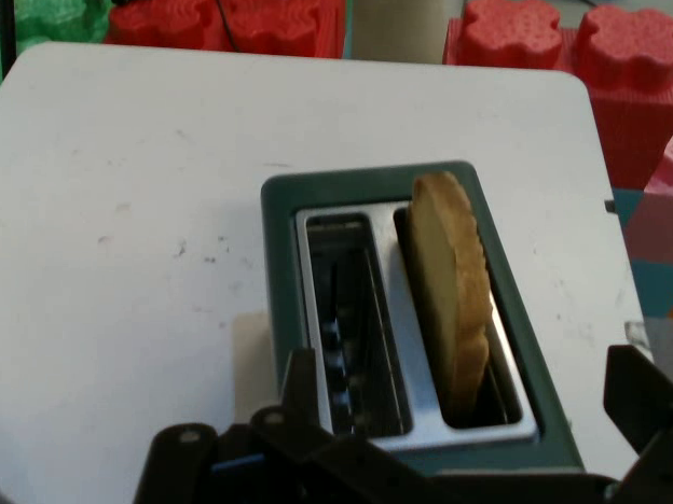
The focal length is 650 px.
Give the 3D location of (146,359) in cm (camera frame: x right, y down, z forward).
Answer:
(-13.8, 7.8, 47.6)

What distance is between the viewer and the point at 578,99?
2.190 ft

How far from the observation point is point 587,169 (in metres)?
0.603

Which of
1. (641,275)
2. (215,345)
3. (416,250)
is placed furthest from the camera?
(641,275)

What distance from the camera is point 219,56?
711mm

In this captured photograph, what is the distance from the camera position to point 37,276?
522mm

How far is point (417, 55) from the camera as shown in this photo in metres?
1.723

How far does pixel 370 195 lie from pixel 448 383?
11.5cm

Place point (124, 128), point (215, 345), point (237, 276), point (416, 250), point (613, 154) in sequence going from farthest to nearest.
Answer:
point (613, 154) > point (124, 128) > point (237, 276) > point (215, 345) > point (416, 250)

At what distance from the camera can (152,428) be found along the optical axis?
44.3 centimetres

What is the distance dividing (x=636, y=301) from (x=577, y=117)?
21.9 centimetres

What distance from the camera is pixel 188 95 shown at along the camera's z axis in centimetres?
66.7

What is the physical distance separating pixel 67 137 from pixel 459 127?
37.6cm

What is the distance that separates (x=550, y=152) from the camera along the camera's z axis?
24.30 inches

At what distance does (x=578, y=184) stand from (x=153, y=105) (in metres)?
0.415

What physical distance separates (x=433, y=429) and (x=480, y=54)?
2.212 feet

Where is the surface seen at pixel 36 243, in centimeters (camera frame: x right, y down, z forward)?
(-24.7, -0.7, 54.2)

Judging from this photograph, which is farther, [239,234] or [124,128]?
[124,128]

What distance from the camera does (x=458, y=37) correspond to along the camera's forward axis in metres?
0.904

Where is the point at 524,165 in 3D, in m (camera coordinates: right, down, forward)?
(0.175, -0.081, 0.607)

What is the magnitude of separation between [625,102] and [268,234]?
0.639m

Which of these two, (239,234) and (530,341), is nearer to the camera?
(530,341)

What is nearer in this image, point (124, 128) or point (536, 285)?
point (536, 285)
